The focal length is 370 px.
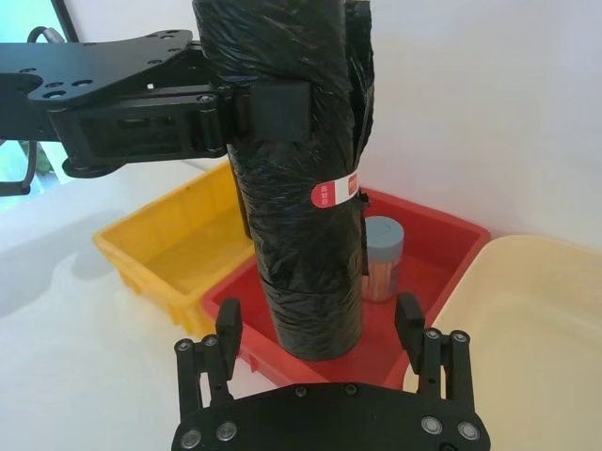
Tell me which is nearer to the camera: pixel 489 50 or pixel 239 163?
pixel 239 163

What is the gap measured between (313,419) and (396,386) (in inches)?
6.35

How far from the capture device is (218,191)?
1.694ft

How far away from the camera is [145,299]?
0.415m

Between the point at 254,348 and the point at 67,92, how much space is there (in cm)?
22.0

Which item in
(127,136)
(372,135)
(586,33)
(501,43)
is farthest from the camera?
(372,135)

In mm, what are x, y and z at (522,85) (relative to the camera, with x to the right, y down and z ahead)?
(181, -116, 302)

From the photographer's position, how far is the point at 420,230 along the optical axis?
1.357 feet

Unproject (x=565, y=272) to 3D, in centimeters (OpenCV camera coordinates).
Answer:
(24.3, 4.3, 33.9)

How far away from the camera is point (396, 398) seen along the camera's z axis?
108mm

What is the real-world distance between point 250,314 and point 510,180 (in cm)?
28.4

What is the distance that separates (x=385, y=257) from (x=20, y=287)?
431 mm

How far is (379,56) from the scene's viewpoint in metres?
0.371

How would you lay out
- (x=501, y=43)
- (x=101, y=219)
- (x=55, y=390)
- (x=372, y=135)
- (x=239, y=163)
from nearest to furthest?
(x=239, y=163), (x=501, y=43), (x=55, y=390), (x=372, y=135), (x=101, y=219)

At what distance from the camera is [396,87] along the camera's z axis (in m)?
0.377

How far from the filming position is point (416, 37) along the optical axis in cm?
33.8

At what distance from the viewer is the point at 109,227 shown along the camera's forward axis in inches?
16.20

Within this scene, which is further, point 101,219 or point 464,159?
point 101,219

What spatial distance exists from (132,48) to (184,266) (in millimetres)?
341

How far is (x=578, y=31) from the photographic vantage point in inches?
10.33

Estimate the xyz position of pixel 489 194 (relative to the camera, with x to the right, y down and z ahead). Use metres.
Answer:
(0.188, -0.031, 0.371)

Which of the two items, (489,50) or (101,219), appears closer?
(489,50)

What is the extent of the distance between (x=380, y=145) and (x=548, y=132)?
16.7 cm
